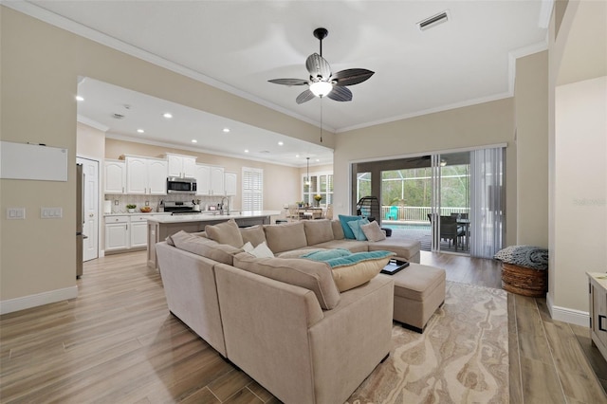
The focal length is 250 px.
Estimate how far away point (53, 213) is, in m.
2.805
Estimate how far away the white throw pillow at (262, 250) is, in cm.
251.4
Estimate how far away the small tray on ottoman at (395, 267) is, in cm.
272.1
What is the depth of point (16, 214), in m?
2.602
